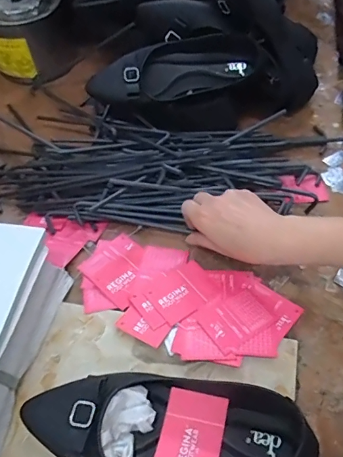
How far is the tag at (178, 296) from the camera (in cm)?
48.3
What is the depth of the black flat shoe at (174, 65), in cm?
62.4
